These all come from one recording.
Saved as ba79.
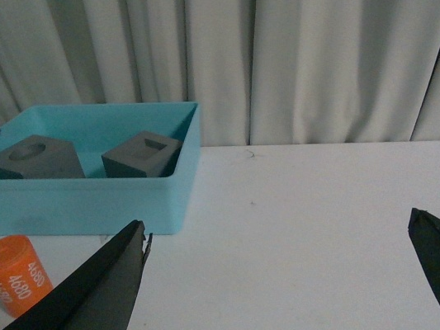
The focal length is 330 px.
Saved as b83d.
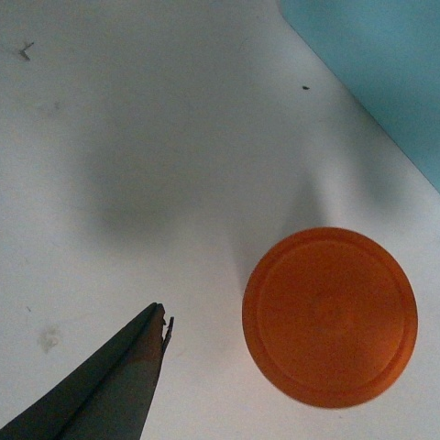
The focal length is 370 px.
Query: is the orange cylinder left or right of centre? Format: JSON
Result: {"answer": "right"}
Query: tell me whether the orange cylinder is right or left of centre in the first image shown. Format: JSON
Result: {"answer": "left"}
